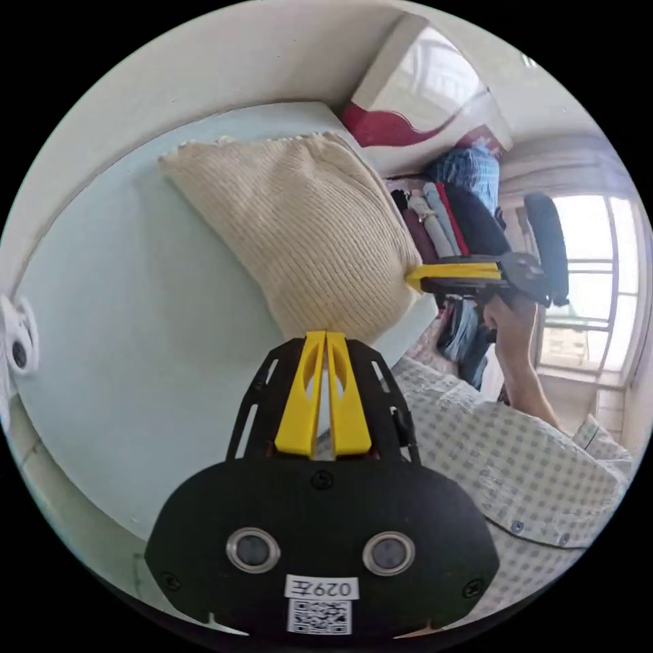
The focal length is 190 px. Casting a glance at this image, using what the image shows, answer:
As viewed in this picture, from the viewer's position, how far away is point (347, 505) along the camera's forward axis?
0.040 metres

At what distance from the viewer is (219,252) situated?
19.7cm

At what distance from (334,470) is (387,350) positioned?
0.325m

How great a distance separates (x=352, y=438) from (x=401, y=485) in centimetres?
2.4

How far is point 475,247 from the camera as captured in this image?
1.345ft

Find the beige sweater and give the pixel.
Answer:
(299, 231)

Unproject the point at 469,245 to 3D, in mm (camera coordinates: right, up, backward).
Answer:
(389, 243, -417)

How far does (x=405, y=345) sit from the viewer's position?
38.6cm

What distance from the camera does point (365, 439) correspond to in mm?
63

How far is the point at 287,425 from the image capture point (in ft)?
0.218

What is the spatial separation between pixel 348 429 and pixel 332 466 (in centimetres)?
1.8

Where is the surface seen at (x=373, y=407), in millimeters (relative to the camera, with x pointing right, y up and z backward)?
(18, -31, -75)

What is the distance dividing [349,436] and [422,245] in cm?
56.5

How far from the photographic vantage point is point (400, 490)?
0.139 ft

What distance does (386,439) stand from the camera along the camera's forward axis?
63 millimetres
